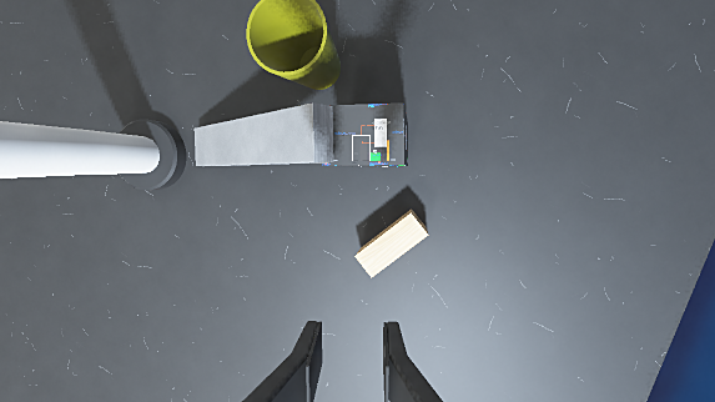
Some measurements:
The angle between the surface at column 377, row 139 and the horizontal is 0°.
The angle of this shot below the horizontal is 79°.
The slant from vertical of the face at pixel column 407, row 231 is 90°.
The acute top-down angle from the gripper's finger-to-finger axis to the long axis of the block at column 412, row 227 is 39°.
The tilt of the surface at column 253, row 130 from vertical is 57°.
